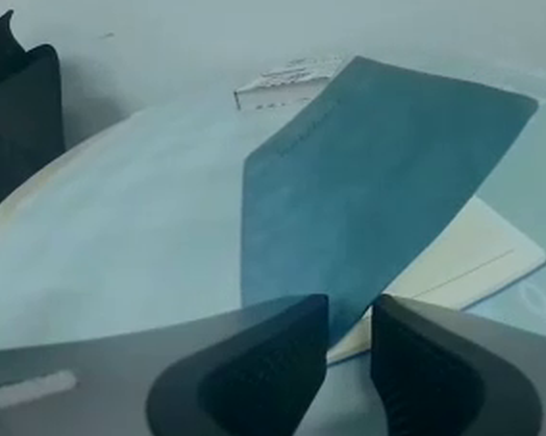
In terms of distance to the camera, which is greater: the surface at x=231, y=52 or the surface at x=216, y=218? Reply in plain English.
As for the surface at x=231, y=52 and the surface at x=216, y=218, the farther away is the surface at x=231, y=52.
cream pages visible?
Yep
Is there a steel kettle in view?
Nope
